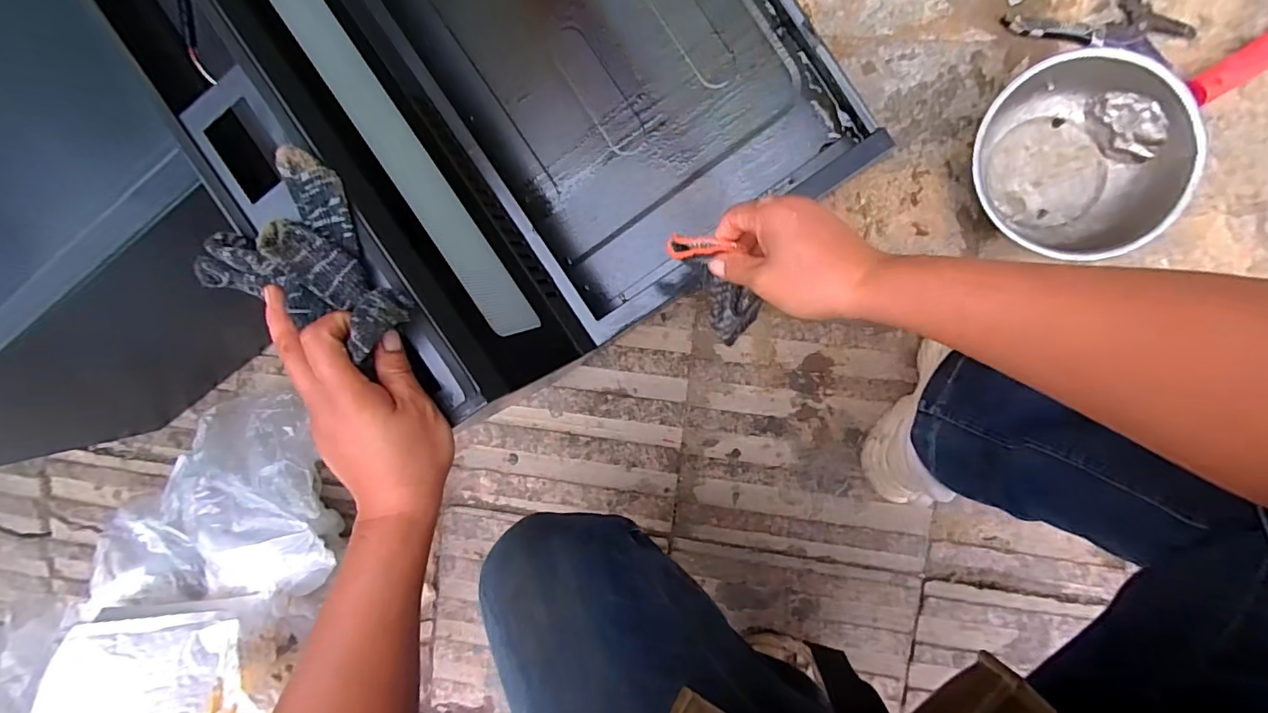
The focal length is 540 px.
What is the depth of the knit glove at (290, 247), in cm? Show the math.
Edge pixels: (205, 239), (365, 366)
Physical span ≈ 11.9 cm
Apparent span = √((365 − 205)² + (366 − 239)²) = 204 px
Depth = focal length × physical span / apparent span = 540 × 11.9 / 204 = 31.5 cm
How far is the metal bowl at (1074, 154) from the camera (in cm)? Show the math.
Edge pixels: (972, 154), (1207, 154)
Physical span ≈ 24.3 cm
Apparent span = 1207 − 972 = 235 px
Depth = focal length × physical span / apparent span = 540 × 24.3 / 235 = 55.8 cm
